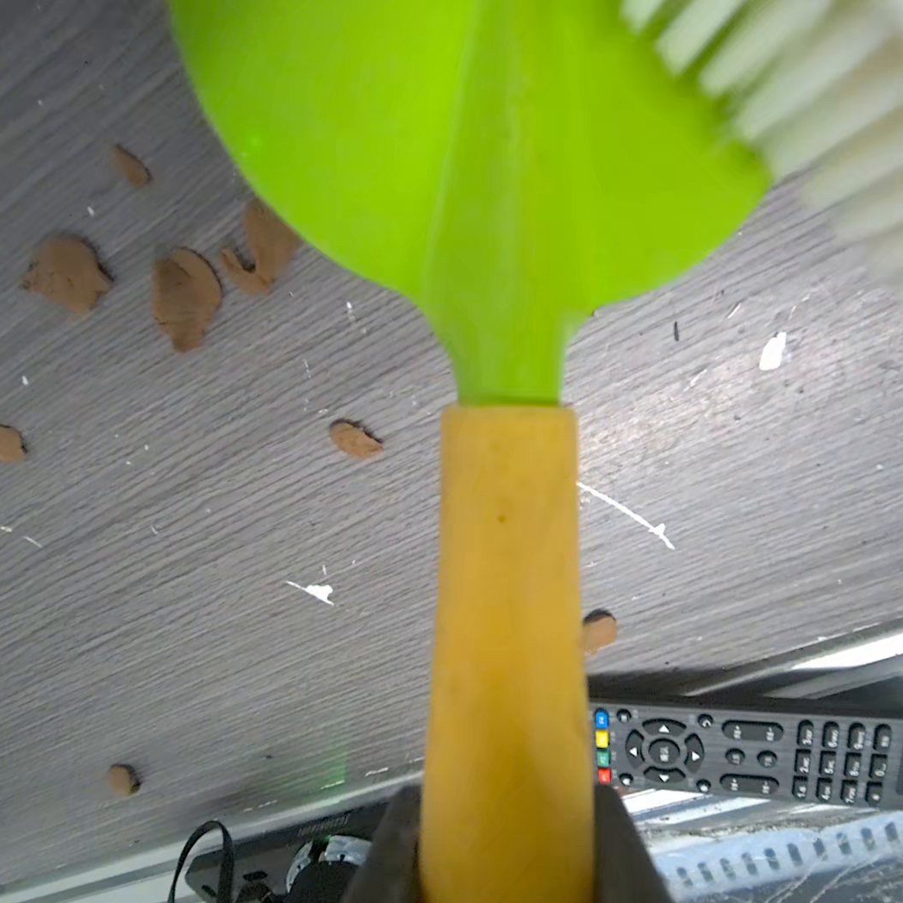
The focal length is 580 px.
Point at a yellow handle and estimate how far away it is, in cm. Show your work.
Pixel: (507, 842)
Edges: (430, 719), (588, 719)
Size in the image = 588 − 430 = 158 px
Actual size ≈ 1.8 cm
Distance from the camera = focal length × actual size / size in the image = 580 × 1.8 / 158 = 6.6 cm
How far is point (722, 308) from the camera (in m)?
0.176
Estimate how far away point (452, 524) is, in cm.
6.4
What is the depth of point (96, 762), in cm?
29.3
